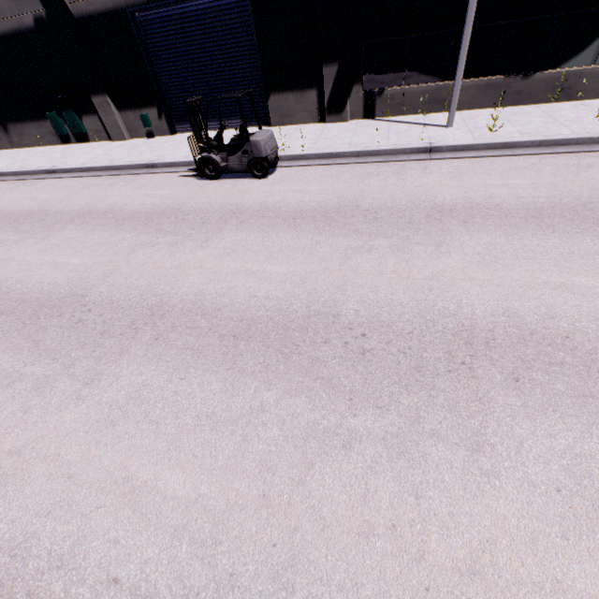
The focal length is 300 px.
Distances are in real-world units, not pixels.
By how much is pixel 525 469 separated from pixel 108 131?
1960 centimetres

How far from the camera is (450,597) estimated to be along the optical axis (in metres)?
2.32

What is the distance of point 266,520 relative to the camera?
2828 mm

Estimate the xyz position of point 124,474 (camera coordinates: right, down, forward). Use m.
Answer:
(-1.94, 1.93, 3.31)

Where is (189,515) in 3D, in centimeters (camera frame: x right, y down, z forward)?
(-108, 212, 294)

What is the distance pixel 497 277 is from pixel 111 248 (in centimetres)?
819

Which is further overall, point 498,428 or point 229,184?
point 229,184

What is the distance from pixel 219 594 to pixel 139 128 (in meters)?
17.9

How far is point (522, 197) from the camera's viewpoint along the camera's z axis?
664 cm

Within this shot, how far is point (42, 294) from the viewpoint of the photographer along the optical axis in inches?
243

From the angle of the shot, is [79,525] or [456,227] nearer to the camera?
[79,525]

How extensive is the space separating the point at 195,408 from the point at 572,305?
17.6 feet

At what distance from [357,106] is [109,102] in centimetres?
1141

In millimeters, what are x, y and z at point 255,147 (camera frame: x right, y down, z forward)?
(-1283, -4483, 8828)

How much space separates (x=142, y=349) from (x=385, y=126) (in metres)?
11.2

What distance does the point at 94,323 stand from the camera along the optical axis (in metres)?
5.28

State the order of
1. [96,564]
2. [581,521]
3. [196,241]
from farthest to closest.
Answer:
[196,241]
[96,564]
[581,521]

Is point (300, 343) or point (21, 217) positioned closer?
point (300, 343)

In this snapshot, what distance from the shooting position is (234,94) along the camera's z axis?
8680 millimetres

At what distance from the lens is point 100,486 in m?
3.25

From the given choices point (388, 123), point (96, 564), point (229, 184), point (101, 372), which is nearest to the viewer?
point (96, 564)

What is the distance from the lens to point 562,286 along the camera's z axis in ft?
14.9

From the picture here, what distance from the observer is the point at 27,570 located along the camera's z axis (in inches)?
109
